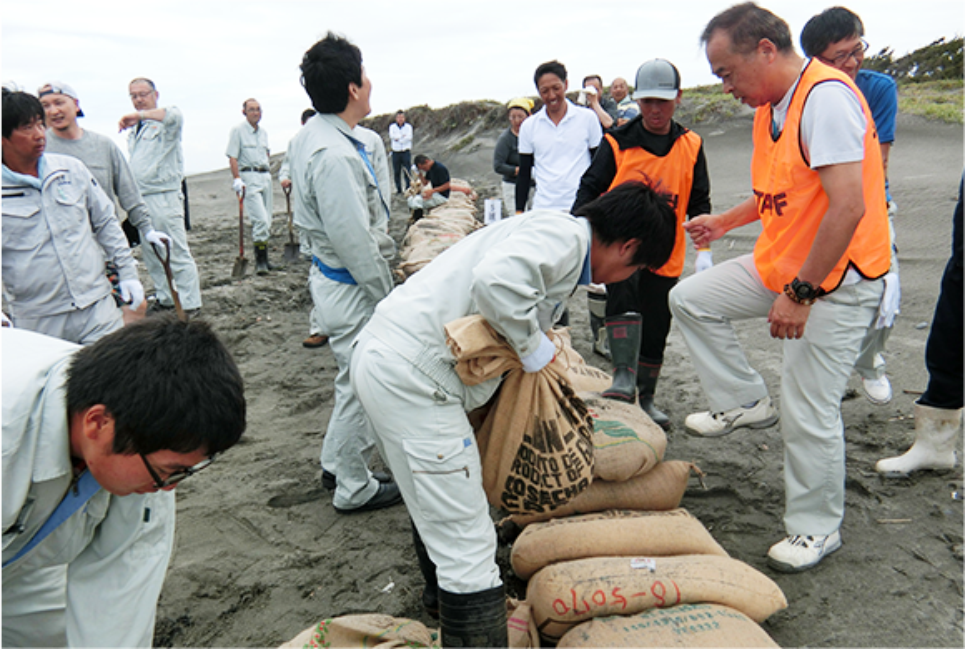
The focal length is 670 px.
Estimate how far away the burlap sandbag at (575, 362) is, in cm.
292.8
